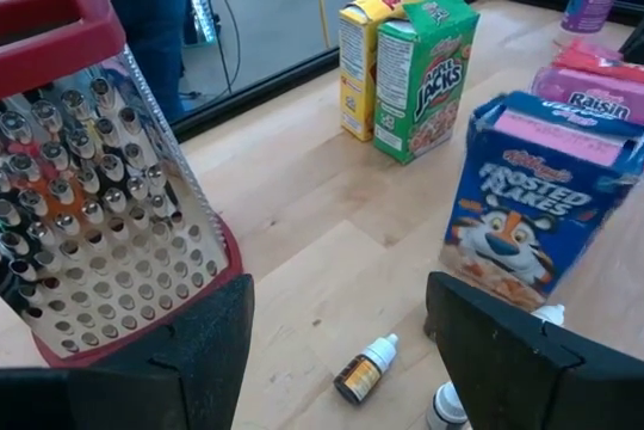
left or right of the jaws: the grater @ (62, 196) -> left
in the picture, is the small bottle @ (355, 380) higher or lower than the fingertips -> lower
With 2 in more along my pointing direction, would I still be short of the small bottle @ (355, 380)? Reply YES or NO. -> YES
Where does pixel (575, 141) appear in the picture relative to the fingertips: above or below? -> above
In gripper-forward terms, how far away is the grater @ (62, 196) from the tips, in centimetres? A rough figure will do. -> 8
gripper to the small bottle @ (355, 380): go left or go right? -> right
